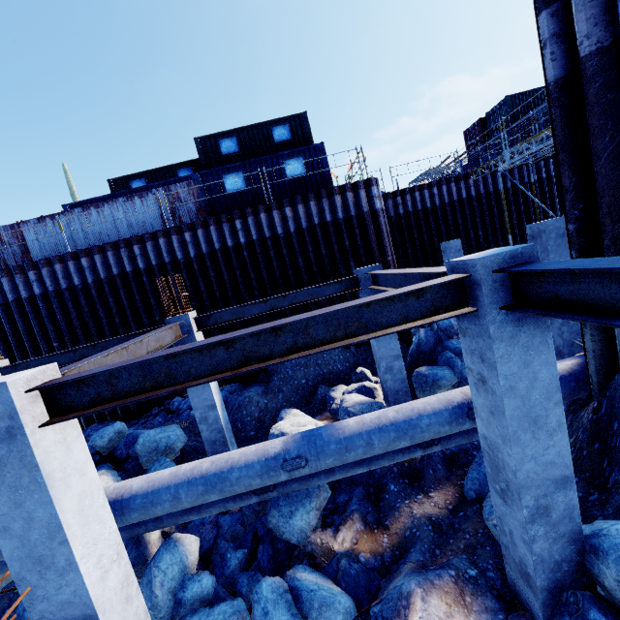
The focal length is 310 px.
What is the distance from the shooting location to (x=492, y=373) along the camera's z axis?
10.3ft

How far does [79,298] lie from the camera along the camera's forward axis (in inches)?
473

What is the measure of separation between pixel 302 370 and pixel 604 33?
1079 centimetres

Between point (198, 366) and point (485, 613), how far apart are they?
466cm

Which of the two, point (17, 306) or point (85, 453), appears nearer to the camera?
point (85, 453)

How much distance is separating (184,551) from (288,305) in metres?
5.51

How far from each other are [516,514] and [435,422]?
1.87 m

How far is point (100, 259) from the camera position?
11883mm

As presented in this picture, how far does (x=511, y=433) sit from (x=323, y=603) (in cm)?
367

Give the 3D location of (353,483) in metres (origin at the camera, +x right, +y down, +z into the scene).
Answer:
(1.03, 4.13, 7.37)

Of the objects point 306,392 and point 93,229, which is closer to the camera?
point 306,392

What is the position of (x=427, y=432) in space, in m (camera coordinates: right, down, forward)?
(1.98, 2.06, 5.22)

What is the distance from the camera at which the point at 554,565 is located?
333 cm

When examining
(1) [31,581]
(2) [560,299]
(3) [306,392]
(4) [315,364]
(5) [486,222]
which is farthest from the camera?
(5) [486,222]

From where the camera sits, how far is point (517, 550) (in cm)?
356

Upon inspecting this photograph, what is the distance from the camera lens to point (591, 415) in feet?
15.7

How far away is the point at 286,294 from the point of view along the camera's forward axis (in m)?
8.09

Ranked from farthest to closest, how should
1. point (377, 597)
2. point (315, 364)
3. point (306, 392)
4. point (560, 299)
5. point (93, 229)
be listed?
point (93, 229)
point (315, 364)
point (306, 392)
point (377, 597)
point (560, 299)

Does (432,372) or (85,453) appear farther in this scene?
(432,372)

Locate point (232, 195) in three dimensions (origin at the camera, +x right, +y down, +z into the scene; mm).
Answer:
(-3550, -5291, 14289)

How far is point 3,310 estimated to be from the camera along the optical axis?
38.8 ft

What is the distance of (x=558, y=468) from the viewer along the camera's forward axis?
3.21m

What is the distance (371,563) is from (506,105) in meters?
27.6
